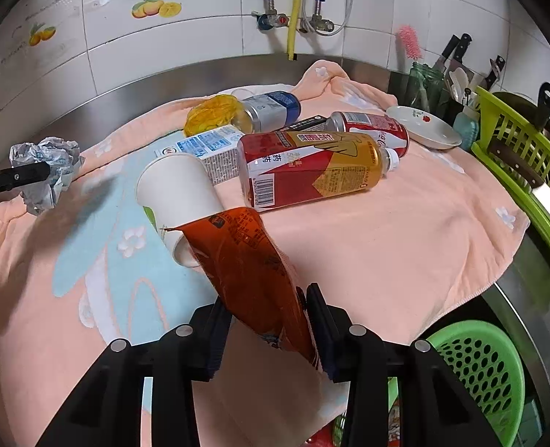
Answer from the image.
Operator: what depth is the blue-label can near [273, 107] at
Robot: 0.294 m
Operator: How much distance separates the camera from the white-blue carton near [210, 147]?
Robot: 0.233 m
Operator: Tell me the distance from the viewpoint to the white paper cup near [177, 198].
Robot: 0.155 m
